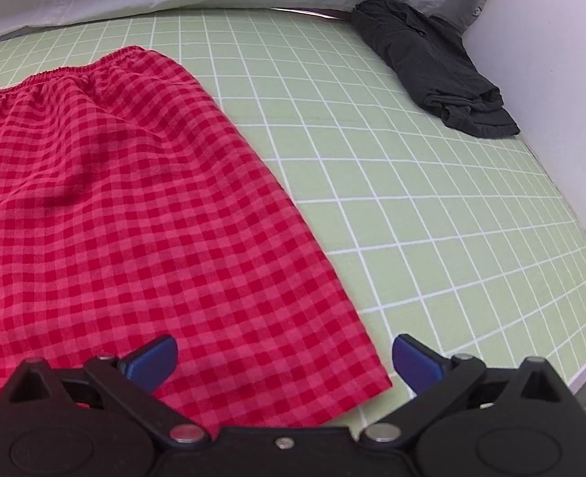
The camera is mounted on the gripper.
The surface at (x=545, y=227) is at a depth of 33.6 centimeters.
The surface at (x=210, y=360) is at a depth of 16.5 centimeters.
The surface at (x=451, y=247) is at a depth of 26.4 centimeters.
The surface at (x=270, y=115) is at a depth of 30.2 centimeters.
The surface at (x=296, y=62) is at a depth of 37.8 centimeters.
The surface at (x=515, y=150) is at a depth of 42.6 centimeters.
